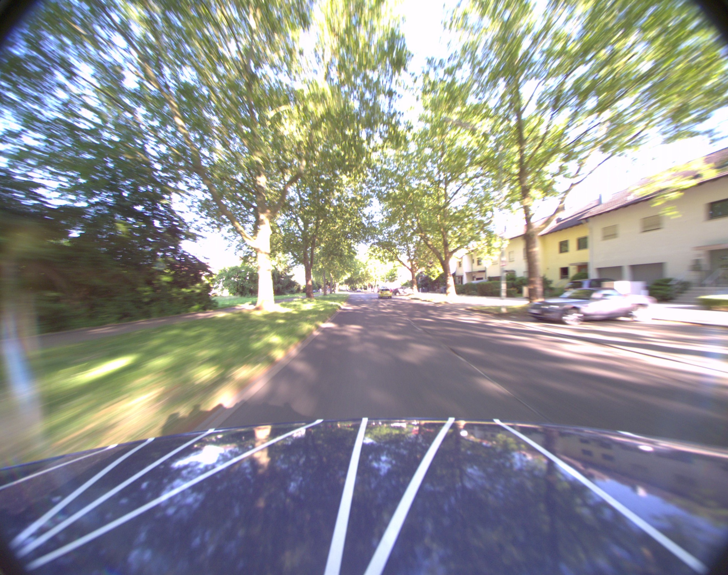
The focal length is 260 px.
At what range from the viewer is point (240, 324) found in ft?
36.5

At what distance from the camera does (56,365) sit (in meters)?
5.18

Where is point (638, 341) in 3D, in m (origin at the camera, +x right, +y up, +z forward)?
(7.26, -1.37, 6.80)

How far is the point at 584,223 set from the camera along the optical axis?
2301 cm

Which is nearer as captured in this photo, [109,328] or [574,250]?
[109,328]

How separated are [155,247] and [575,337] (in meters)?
22.0

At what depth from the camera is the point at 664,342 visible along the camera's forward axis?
6649 millimetres

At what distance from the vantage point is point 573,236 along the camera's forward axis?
25.1m

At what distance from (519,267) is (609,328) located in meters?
25.4

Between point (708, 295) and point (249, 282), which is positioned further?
point (249, 282)

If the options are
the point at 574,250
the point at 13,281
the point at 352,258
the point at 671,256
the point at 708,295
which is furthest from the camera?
the point at 352,258

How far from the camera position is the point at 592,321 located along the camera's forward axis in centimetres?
876

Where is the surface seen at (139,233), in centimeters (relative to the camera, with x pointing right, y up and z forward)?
(-1239, 313, 1399)

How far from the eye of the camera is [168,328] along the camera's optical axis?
9968mm

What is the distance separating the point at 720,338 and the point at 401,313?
11.4 metres

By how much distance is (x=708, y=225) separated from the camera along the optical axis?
14483 mm

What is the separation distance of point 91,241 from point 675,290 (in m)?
30.7

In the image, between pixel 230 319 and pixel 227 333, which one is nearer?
pixel 227 333

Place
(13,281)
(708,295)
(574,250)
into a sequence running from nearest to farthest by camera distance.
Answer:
1. (13,281)
2. (708,295)
3. (574,250)

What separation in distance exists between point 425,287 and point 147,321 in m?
53.4

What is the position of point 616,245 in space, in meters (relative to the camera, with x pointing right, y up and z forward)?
(19.20, 3.42, 19.52)

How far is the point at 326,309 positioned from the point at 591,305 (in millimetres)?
13798

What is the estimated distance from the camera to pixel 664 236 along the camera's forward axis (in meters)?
16.6
